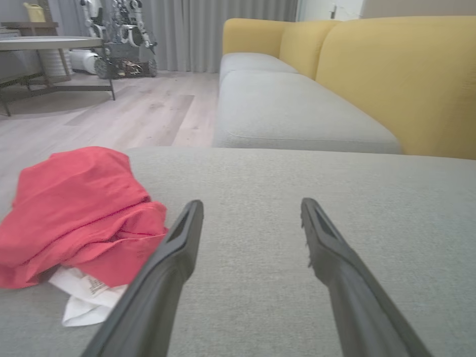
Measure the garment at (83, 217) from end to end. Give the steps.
Physical size ≈ 15.2 cm
Edges: (5, 218), (165, 216)
Size in the image = √((165 - 5)² + (218 - 216)²) = 160 px
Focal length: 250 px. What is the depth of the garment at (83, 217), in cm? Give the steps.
Depth = focal length × physical size / size in the image = 250 × 15.2 / 160 = 23.8 cm
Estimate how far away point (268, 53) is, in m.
2.675
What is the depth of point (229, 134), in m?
0.700
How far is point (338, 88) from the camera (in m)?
1.273
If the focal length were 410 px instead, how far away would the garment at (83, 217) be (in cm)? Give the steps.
Depth = focal length × physical size / size in the image = 410 × 15.2 / 160 = 39.0 cm
